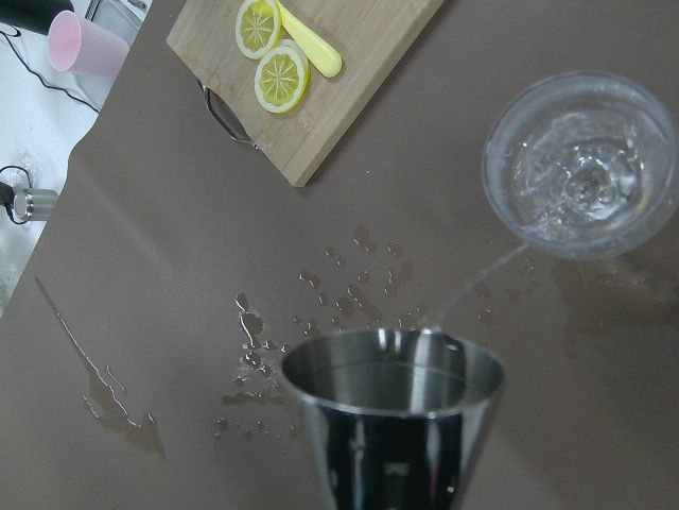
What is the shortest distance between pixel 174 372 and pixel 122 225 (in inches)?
7.68

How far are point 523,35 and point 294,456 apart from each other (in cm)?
42.7

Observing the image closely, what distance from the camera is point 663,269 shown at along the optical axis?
325 mm

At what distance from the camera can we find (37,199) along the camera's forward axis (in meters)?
0.85

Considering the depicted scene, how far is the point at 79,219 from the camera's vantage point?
66.8 centimetres

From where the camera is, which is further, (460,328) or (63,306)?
(63,306)

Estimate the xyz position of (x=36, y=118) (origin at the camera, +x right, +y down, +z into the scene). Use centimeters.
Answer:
(-55.8, -25.6, 90.4)

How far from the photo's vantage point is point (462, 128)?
39.0cm

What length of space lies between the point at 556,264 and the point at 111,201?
0.53m

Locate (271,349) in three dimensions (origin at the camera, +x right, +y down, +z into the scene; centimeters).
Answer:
(-7.1, 9.3, 50.5)

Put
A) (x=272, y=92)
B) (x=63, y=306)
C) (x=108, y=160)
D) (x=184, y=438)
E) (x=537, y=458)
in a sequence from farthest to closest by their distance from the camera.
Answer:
(x=63, y=306), (x=108, y=160), (x=184, y=438), (x=272, y=92), (x=537, y=458)

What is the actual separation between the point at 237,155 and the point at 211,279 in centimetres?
13.8

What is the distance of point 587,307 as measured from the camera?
350 mm

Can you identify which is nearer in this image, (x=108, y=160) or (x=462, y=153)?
(x=462, y=153)

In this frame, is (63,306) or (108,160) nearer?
(108,160)

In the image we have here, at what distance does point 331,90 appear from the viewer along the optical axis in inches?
16.97

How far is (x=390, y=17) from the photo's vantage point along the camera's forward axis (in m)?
0.40

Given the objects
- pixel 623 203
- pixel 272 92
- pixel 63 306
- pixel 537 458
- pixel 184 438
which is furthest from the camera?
pixel 63 306

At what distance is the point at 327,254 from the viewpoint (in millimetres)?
463

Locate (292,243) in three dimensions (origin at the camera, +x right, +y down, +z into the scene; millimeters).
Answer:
(-47, -14, 484)

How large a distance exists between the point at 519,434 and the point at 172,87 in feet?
1.63

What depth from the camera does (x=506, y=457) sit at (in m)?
0.39

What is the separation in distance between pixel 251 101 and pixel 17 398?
651 millimetres
